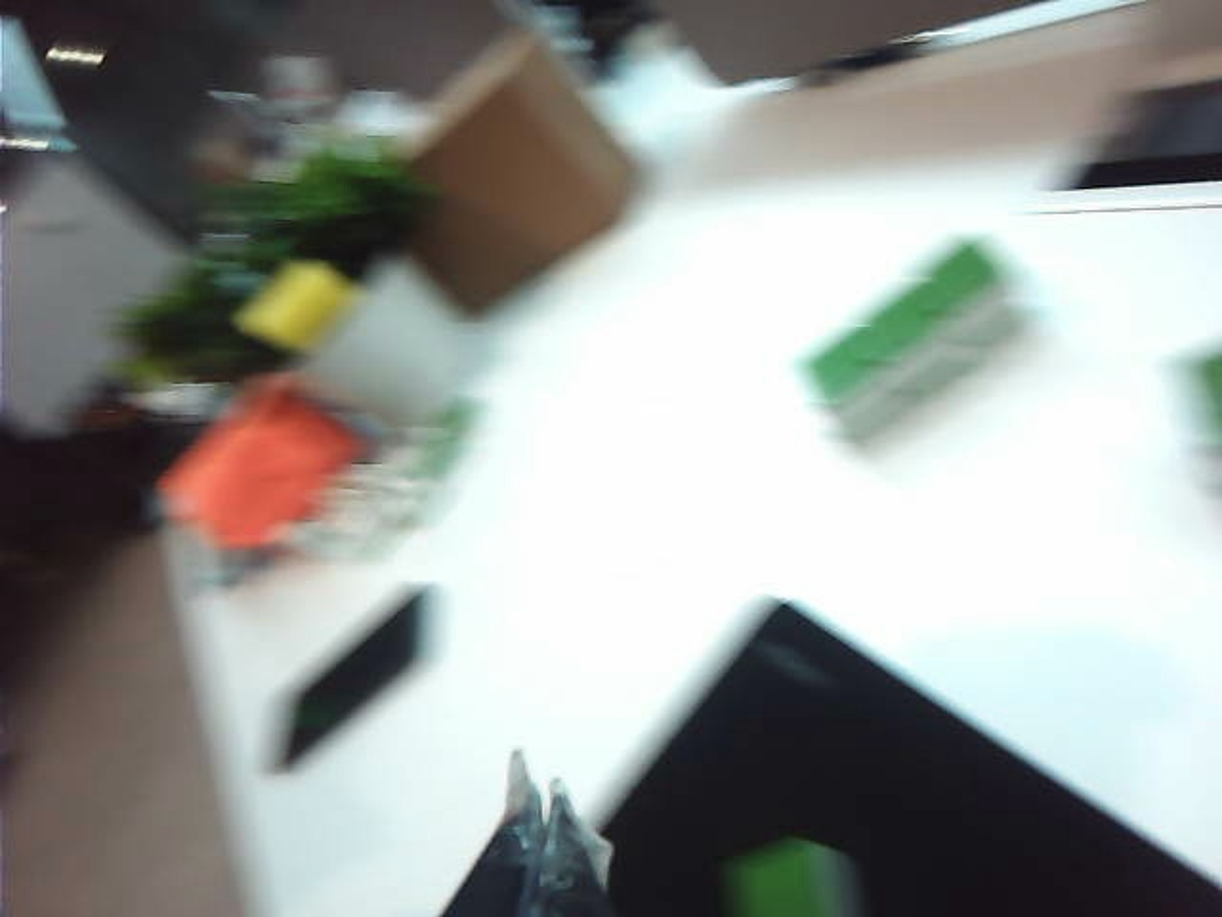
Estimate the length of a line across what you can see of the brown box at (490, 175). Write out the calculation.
Real size ≈ 18.4 cm
Endpoints: (426, 221), (587, 108)
Size in pixels = √((587 − 426)² + (221 − 108)²) = 197 px
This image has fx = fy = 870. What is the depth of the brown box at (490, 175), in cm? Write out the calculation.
Depth = focal length × real size ÷ size in pixels = 870 × 18.4 ÷ 197 = 81.3 cm
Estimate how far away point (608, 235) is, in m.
0.81
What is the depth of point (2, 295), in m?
2.99
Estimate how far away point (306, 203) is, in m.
0.72
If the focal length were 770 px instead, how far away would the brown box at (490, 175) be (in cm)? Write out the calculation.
Depth = focal length × real size ÷ size in pixels = 770 × 18.4 ÷ 197 = 71.9 cm
